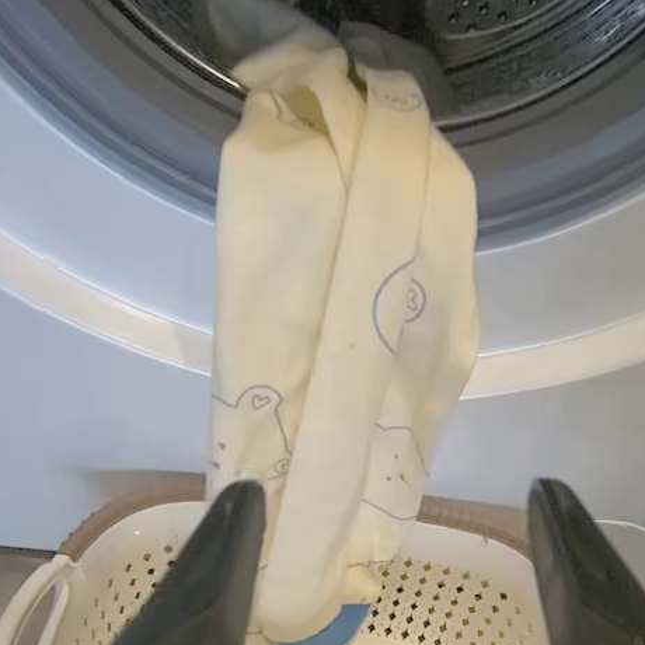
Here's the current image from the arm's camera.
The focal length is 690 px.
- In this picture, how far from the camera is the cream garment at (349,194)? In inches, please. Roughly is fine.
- 11 inches
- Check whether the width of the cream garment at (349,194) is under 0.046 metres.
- no
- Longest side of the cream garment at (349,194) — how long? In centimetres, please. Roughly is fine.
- 30 centimetres
